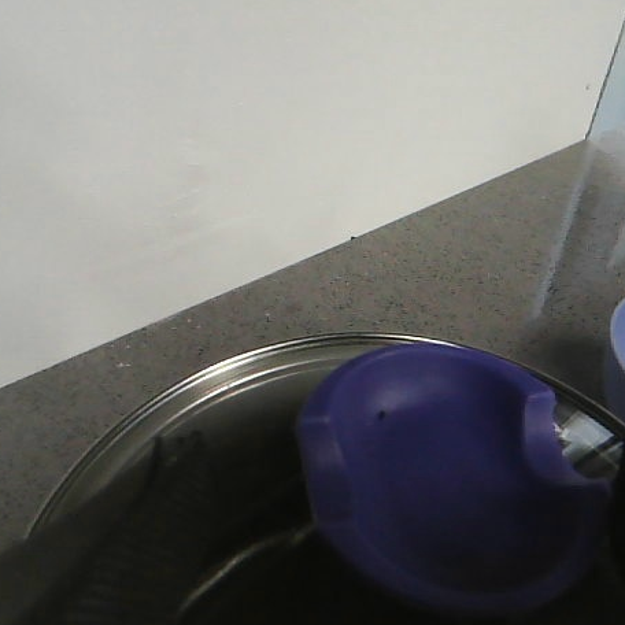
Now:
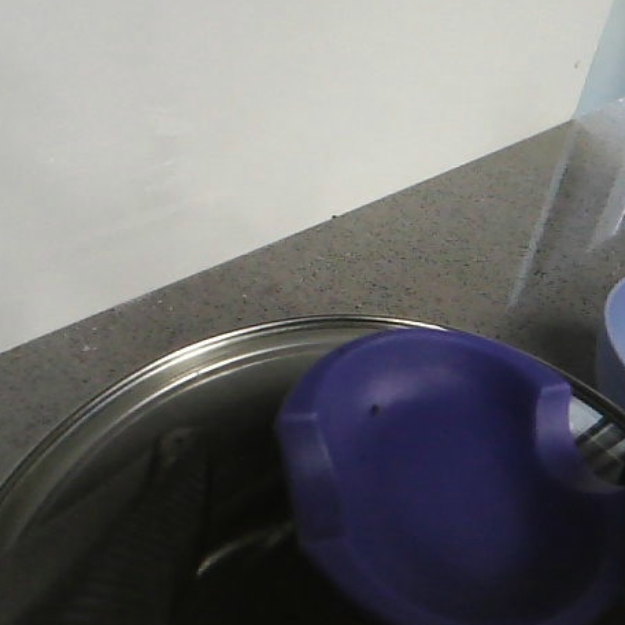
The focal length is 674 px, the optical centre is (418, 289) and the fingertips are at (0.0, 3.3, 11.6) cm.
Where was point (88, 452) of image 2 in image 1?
[129, 461]
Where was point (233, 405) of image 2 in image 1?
[254, 413]
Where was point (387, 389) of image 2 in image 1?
[392, 397]
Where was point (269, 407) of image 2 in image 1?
[288, 415]
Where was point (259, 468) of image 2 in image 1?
[278, 471]
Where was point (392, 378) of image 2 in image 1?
[397, 388]
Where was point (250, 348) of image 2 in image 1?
[274, 364]
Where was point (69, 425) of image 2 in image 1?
[111, 437]
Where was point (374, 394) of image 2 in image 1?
[381, 401]
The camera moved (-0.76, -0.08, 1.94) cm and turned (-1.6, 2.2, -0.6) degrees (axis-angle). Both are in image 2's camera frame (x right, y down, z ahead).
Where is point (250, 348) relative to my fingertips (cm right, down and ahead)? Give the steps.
Match in image 1: (274, 364)
Lens distortion: small, but the shift is too small to rely on once the turn is undone
Depth by eye: about 19.2 cm
Right of the camera = (x - centre x) * depth / focal length = (250 - 418) * 19.2 / 674 = -4.8 cm
Down from the camera = (y - centre y) * depth / focal length = (348 - 289) * 19.2 / 674 = 1.7 cm
From the fingertips = (right, down, depth) - fingertips = (-4.8, 1.7, 19.2) - (0.0, 3.3, 11.6) = (-4.8, -1.6, 7.6) cm
Between the fingers? no
